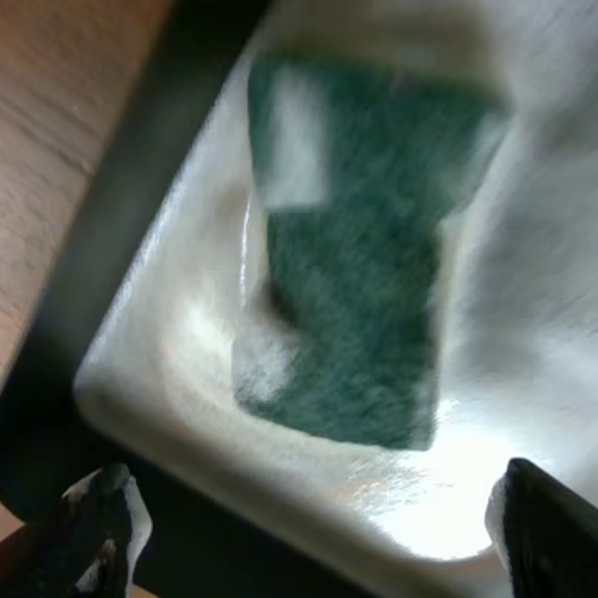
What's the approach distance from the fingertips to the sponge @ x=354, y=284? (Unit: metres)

0.040 metres.

